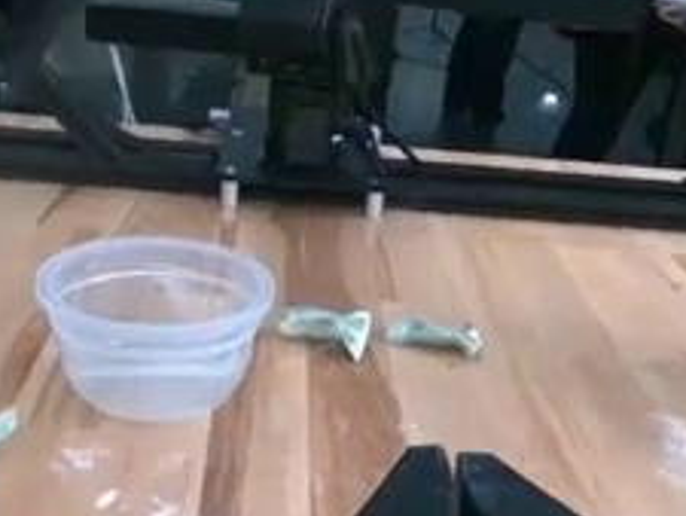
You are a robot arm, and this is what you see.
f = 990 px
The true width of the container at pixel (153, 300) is 89 millimeters.
